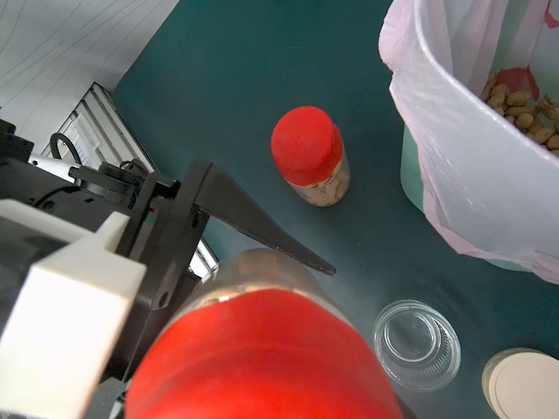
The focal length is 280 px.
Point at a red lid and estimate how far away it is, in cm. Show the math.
Pixel: (306, 140)
Opposite edges: (273, 156), (340, 134)
Apparent span = sqrt((340 - 273)^2 + (156 - 134)^2) = 71 px
Real span: about 6.8 cm
Depth = focal length * real span / apparent span = 280 * 6.8 / 71 = 26.8 cm
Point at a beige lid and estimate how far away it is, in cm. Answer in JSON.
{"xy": [535, 392], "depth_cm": 28.5}
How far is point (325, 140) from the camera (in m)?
0.275
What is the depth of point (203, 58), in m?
0.511
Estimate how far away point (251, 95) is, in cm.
46.6
